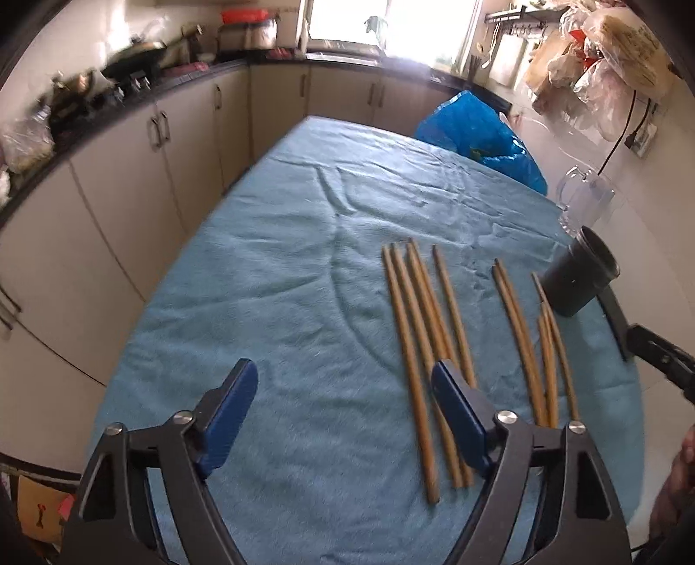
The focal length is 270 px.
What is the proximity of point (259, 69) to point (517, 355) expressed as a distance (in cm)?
165.0

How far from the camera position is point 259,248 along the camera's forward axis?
0.247m

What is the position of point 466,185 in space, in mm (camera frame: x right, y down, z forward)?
(213, -185, 410)

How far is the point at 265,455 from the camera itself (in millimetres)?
145

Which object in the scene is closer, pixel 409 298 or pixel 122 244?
pixel 409 298

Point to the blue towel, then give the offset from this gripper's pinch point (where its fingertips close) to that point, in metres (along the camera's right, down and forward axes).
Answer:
(269, 270), offset (-0.067, -0.054, 0.103)

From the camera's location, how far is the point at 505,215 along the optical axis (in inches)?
14.88

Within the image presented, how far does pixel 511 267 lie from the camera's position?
0.299m

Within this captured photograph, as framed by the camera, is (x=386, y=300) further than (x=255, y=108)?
No

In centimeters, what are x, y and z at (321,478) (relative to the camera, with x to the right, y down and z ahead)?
(-1.5, 12.2, 14.2)

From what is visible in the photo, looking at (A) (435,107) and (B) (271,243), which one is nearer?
(B) (271,243)

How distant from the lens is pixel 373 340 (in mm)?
211

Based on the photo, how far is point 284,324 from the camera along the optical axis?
205mm

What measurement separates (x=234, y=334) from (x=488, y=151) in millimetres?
901

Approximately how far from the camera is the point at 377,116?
1214mm

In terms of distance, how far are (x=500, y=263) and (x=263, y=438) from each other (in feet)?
1.040

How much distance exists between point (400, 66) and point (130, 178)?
1423 mm

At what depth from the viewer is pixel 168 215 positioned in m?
0.910
